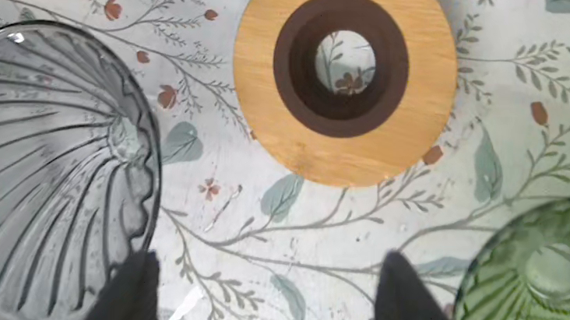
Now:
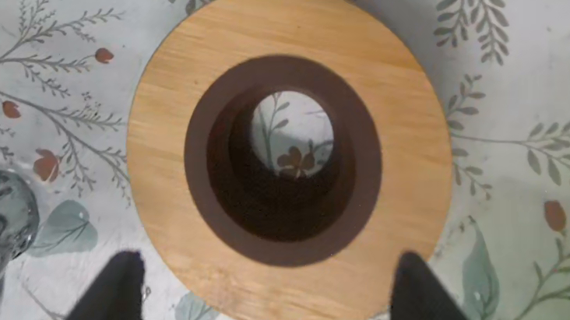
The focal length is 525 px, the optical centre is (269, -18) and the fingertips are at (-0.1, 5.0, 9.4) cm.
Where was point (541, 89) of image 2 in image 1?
[522, 21]
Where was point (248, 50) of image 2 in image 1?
out of view
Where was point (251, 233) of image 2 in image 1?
[320, 116]
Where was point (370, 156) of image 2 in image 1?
[400, 56]
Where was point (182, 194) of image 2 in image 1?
[272, 91]
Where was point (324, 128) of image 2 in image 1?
[368, 57]
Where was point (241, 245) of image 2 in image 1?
[313, 124]
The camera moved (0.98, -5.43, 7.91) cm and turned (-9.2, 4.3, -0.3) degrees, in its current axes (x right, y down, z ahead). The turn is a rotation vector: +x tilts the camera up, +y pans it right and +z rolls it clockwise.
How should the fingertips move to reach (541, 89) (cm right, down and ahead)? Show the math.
Same point in image 1: (522, 21)
Lens distortion: small
With the camera's turn undone = (522, 21) rotated by (9.2, -4.3, 0.3) degrees = (475, -62)
Disparity in y = -62 - 89 = -151 px
Pixels from centre = -62 - (-18) = -44 px
Depth = (focal length * move down - pixels from centre * move ahead) / disparity = (525 * (-5.43) - (-44) * 7.91) / (-151) = (-2850.75 - (-348.04)) / (-151) = -2502.71 / (-151) = 16.6 cm
Right of the camera ≈ 8.7 cm
Down from the camera ≈ 3.2 cm
From the fingertips = (right, down, depth) - fingertips = (8.7, 3.2, 16.6) - (-0.1, 5.0, 9.4) = (8.8, -1.8, 7.2) cm
Would the fingertips close on that exact spot? no
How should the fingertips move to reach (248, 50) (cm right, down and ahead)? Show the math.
Same point in image 1: out of view, so can't triangulate
Estimated depth ≈ 16.0 cm
Right of the camera ≈ -0.6 cm
Down from the camera ≈ 1.9 cm
From the fingertips = (right, down, depth) - fingertips = (-0.6, 1.9, 16.0) - (-0.1, 5.0, 9.4) = (-0.5, -3.1, 6.6) cm
Would the fingertips close on that exact spot? no
